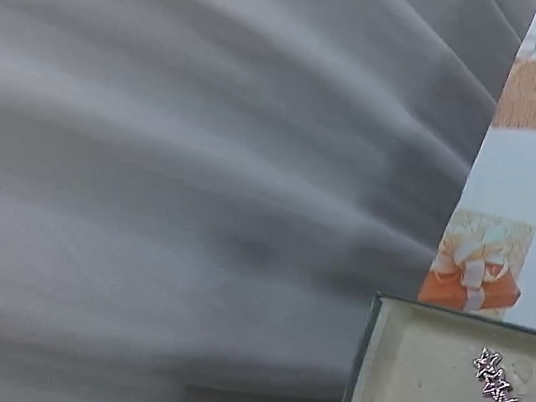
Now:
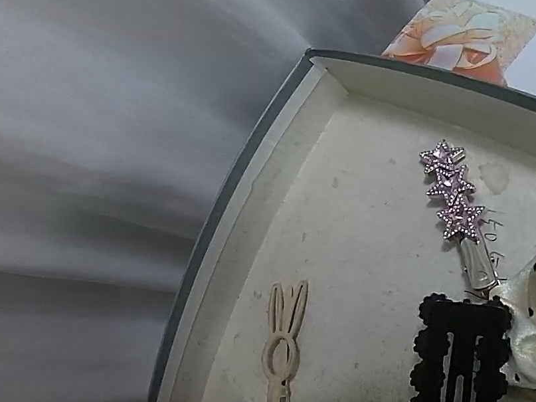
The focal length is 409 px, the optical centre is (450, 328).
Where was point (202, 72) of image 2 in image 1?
[280, 260]
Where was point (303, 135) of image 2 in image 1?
[388, 350]
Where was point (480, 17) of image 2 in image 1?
[490, 231]
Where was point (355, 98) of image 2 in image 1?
[418, 316]
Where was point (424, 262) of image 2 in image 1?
out of view
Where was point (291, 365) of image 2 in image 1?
out of view
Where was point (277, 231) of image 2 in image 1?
out of view
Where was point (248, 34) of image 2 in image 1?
[311, 224]
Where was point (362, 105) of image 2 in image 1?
[424, 321]
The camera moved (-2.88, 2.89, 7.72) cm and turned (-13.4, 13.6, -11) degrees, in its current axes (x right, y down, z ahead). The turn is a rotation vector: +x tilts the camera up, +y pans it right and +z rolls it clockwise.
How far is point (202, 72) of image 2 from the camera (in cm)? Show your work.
Match in image 1: (280, 260)
Lens distortion: too large to triangulate
Depth by eye ≈ 30.2 cm
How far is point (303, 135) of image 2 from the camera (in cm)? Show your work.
Match in image 1: (388, 350)
Lens distortion: too large to triangulate
Depth by eye ≈ 16.1 cm
